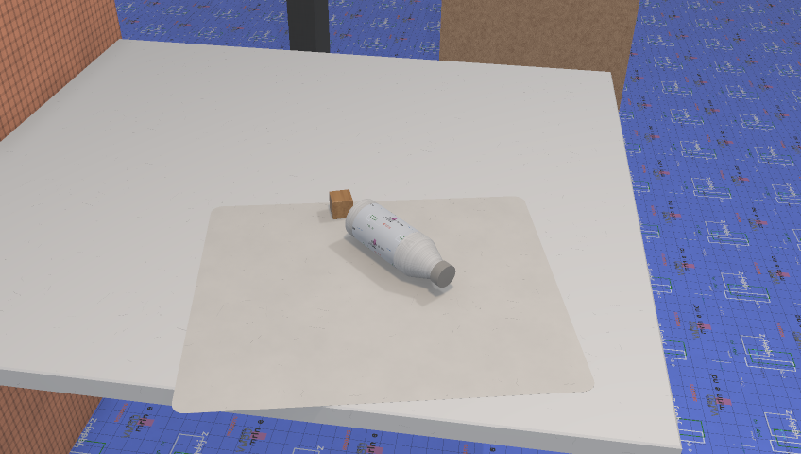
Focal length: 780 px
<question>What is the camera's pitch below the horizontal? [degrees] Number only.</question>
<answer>35</answer>
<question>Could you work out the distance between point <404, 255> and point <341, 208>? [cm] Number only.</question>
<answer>16.3</answer>
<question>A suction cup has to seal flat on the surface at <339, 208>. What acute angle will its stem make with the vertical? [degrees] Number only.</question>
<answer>90</answer>
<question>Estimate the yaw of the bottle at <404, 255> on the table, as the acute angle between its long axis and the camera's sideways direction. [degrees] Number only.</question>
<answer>49</answer>
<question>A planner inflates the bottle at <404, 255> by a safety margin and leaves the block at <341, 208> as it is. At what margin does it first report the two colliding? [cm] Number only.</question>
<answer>3.8</answer>
